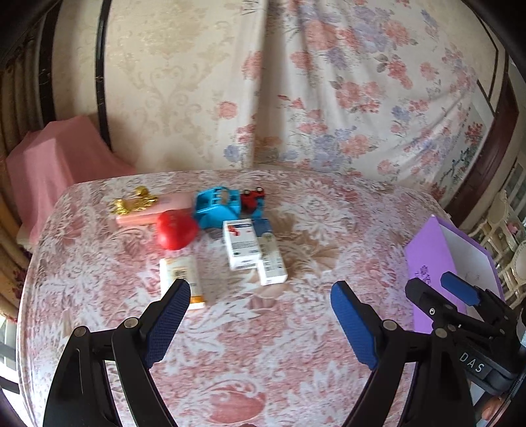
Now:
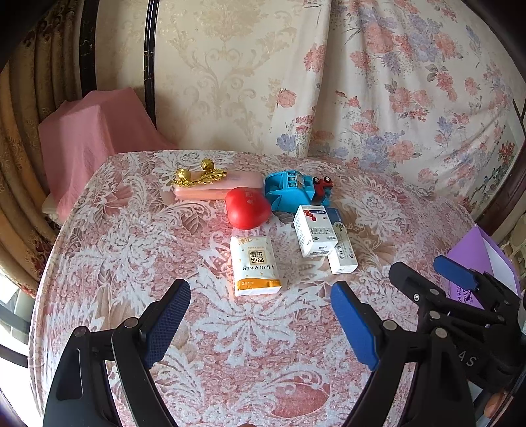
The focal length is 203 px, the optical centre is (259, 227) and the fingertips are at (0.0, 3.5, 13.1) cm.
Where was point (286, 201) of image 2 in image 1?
[214, 217]
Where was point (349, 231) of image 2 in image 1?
[284, 239]
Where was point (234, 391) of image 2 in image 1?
[174, 397]
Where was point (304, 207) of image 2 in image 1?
[228, 223]
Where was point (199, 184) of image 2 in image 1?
[135, 211]
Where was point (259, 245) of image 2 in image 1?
[183, 265]
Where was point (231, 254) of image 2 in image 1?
[161, 274]
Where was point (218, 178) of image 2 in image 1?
[150, 204]
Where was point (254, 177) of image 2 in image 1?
[183, 198]
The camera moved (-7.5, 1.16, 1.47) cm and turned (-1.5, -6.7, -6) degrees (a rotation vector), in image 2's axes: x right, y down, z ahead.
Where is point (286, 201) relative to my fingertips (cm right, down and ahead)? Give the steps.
Same point in image 1: (214, 217)
Lens distortion: small
Without the rotation = (214, 217) rotated by (1.5, 6.7, 6) degrees = (240, 209)
Parallax in x = 240 - 286 = -46 px
Pixels from centre = 240 - 259 = -19 px
Depth = (focal length × move right - pixels from centre × move ahead) / parallax = (203 × (-7.5) - (-19) × 1.47) / (-46) = (-1522.5 - (-27.93)) / (-46) = -1494.57 / (-46) = 32.5 cm
Right of the camera = (x - centre x) × depth / focal length = (286 - 259) × 32.5 / 203 = 4.3 cm
Down from the camera = (y - centre y) × depth / focal length = (201 - 227) × 32.5 / 203 = -4.2 cm
Offset = (right, down, depth) - fingertips = (4.3, -4.2, 32.5) - (0.0, 3.5, 13.1) = (4.3, -7.7, 19.4) cm
Between the fingers? no
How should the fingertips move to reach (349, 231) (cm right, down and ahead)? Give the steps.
Same point in image 1: (284, 239)
Lens distortion: too large to triangulate
Estimated depth ≈ 33.0 cm
Right of the camera ≈ 15.8 cm
Down from the camera ≈ 0.7 cm
Offset = (right, down, depth) - fingertips = (15.8, 0.7, 33.0) - (0.0, 3.5, 13.1) = (15.8, -2.8, 19.9) cm
Between the fingers? no
